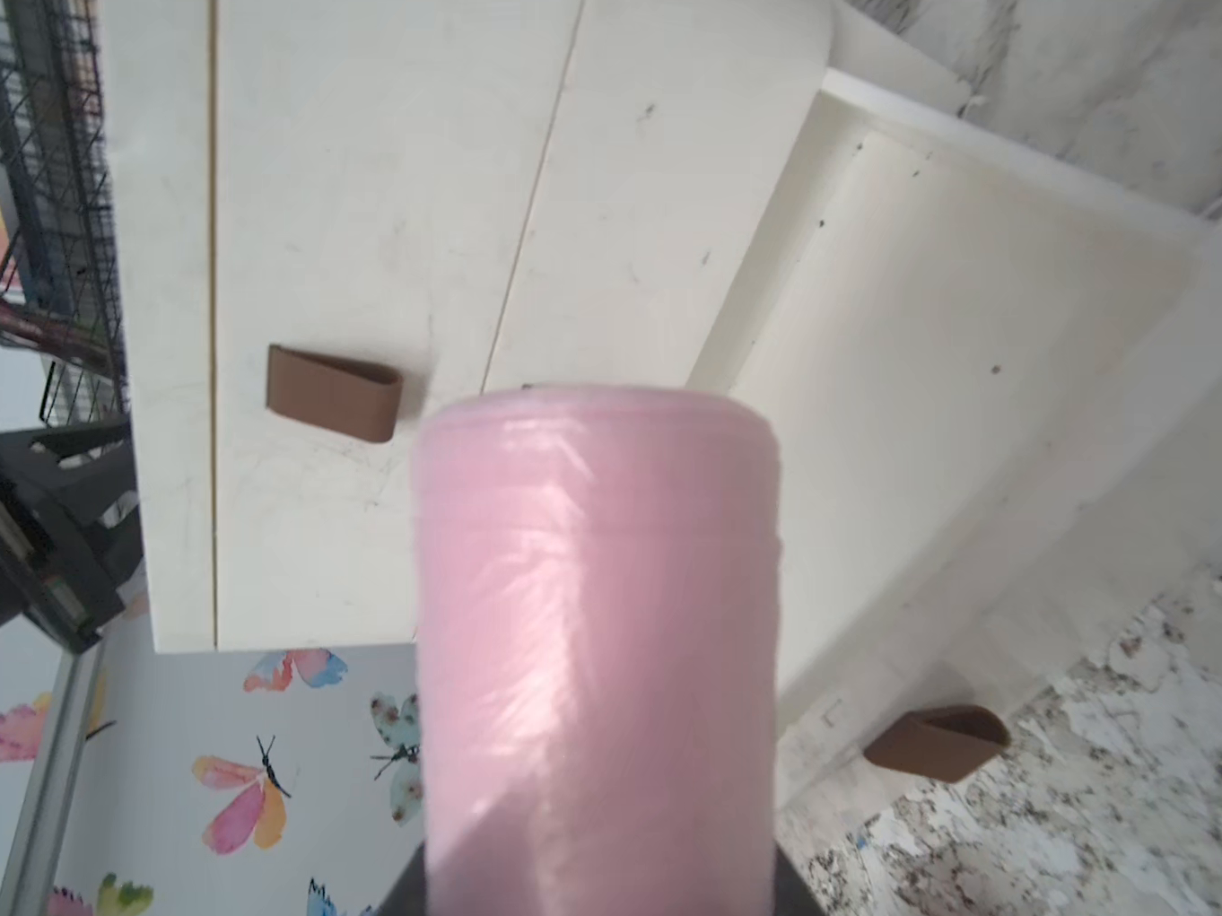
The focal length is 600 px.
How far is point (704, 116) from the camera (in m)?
0.175
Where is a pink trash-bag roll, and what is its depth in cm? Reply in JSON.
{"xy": [598, 550], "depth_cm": 6.2}
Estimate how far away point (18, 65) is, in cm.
38.6
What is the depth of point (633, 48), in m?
0.159
